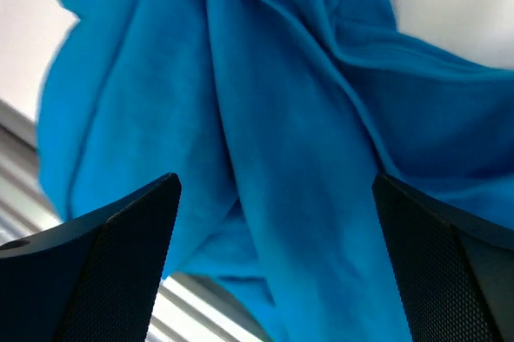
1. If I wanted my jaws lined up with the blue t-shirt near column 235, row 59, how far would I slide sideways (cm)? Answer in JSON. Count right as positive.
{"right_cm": -1.6}
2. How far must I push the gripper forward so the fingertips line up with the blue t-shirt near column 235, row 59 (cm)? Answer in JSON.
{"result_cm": 3.7}
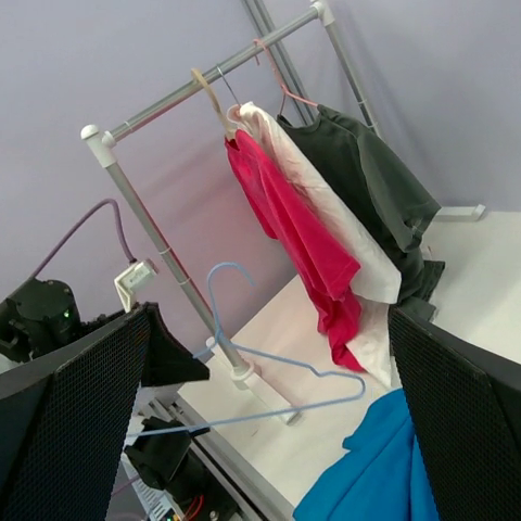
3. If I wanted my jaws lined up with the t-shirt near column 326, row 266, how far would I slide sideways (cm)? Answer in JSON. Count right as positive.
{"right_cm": 7.9}
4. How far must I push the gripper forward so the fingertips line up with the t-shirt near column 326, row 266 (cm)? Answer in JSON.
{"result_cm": 29.8}
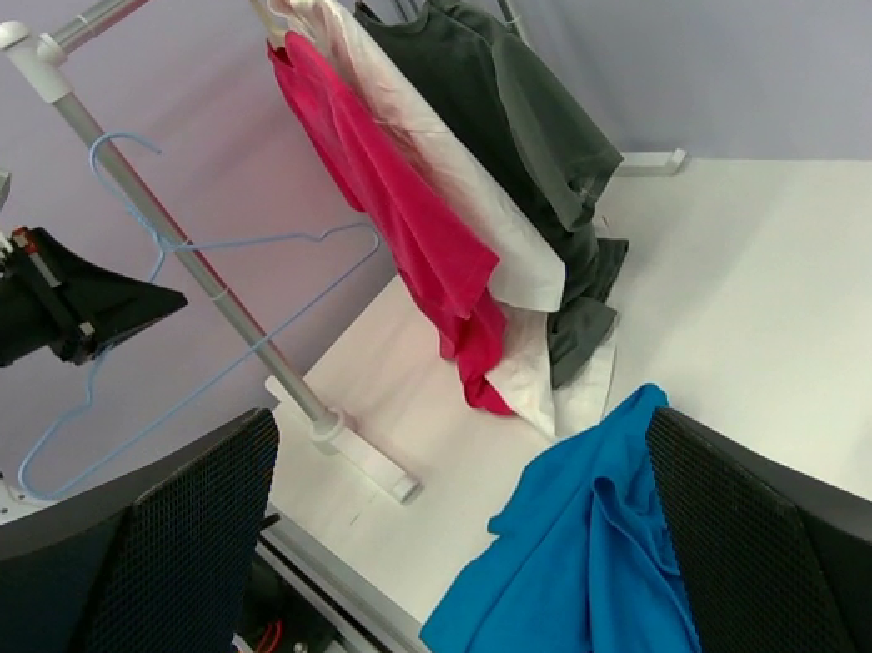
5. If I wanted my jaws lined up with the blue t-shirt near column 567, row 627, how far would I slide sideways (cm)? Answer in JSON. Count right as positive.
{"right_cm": 8.0}
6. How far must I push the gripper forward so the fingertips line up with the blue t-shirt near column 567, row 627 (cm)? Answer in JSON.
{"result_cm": 6.9}
